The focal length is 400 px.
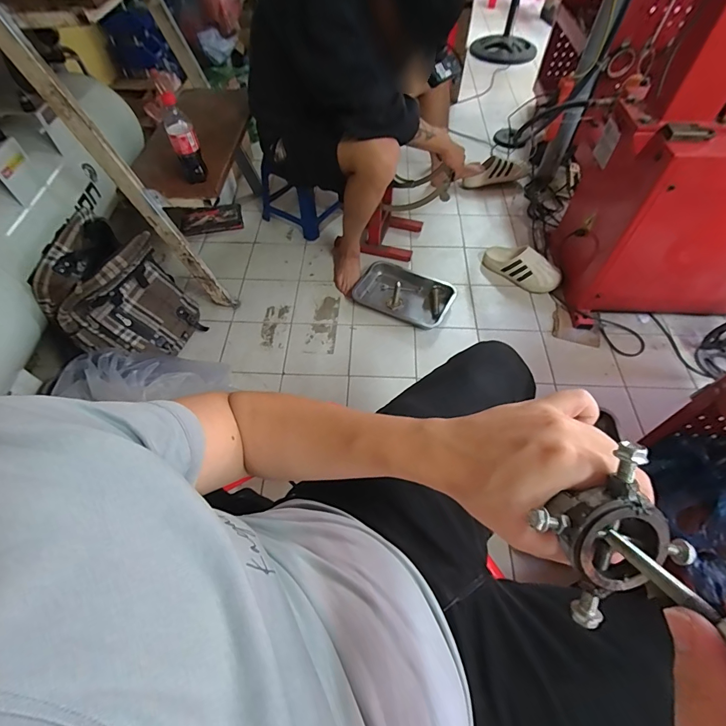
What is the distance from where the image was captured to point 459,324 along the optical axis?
1.263 meters

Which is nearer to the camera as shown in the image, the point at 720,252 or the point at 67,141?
the point at 67,141

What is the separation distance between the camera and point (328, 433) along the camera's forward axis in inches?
12.53

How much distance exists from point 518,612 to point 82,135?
1.117m

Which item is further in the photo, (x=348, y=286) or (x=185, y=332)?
(x=348, y=286)

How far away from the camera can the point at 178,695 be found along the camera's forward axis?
0.164m

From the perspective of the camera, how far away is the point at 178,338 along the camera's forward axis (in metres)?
1.144

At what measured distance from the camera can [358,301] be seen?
4.297 feet

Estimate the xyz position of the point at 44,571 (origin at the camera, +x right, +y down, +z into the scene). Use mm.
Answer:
(-134, 88, 162)

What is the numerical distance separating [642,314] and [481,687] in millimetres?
1275

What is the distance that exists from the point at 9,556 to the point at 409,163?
74.06 inches

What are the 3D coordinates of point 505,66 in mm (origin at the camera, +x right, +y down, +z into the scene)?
(766, -1596, 2227)

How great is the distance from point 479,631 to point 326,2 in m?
1.110

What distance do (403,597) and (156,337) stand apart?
39.56 inches

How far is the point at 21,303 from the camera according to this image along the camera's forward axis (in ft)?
2.803

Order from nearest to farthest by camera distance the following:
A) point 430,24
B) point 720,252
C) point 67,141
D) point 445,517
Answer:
point 445,517, point 430,24, point 67,141, point 720,252

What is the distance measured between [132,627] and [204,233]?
1.503 meters

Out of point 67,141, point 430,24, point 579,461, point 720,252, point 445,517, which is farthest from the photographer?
point 720,252

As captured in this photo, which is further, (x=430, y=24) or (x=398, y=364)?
(x=398, y=364)

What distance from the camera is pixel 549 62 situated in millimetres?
1820

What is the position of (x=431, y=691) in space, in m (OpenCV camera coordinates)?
(0.049, 0.237, 0.283)

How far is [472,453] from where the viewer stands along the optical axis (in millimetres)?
251

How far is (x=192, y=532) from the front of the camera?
214 mm
